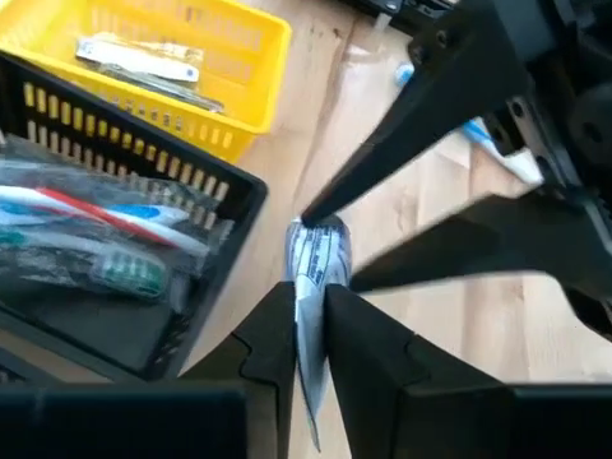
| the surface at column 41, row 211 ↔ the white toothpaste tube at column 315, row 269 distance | 4.9 in |
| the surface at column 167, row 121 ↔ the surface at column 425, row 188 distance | 8.2 in |
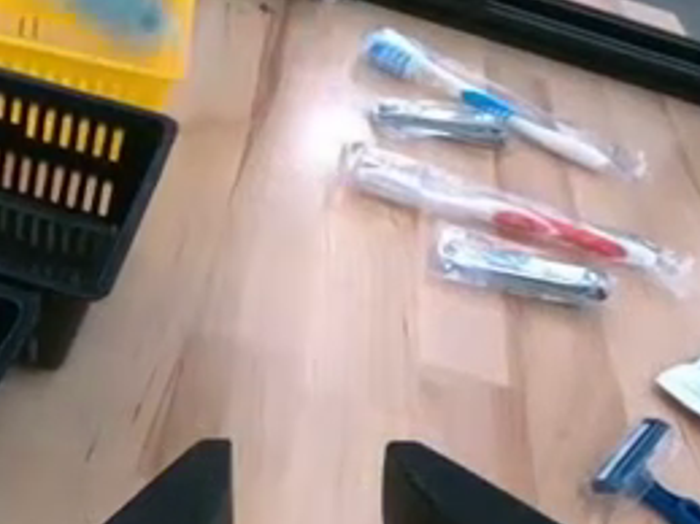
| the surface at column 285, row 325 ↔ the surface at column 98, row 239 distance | 3.3 in |
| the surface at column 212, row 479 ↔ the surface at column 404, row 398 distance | 10.1 in |
